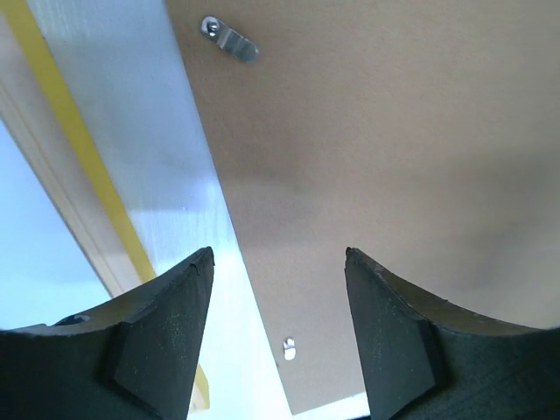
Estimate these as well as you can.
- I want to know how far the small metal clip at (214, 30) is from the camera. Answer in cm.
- 11.9 cm
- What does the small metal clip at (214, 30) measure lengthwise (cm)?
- 2.1 cm
